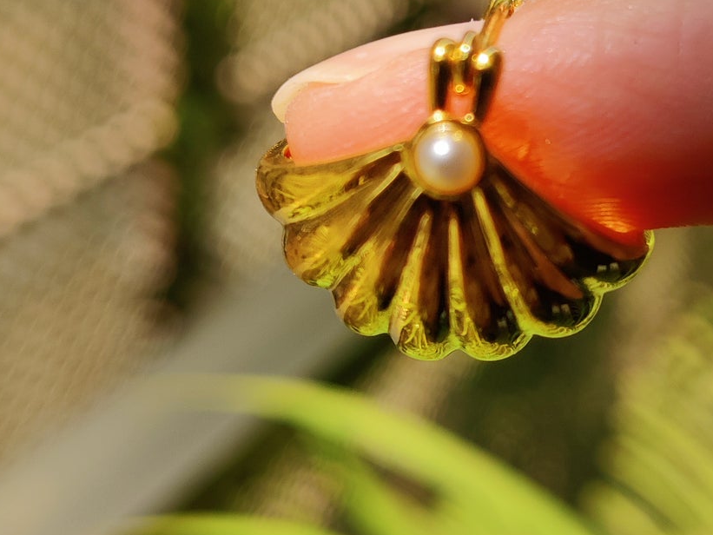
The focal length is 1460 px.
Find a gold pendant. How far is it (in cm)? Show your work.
Position in the image: (445, 228)
Endpoints: (267, 154), (610, 290)
Size in the image = √((610 - 267)² + (290 - 154)²) = 369 px
Real size ≈ 1.9 cm
Distance = focal length × real size / size in the image = 1460 × 1.9 / 369 = 7.5 cm
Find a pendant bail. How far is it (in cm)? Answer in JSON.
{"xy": [471, 62], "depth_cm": 7.1}
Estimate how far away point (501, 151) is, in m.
0.074
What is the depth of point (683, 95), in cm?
6.9
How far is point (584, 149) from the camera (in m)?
0.070
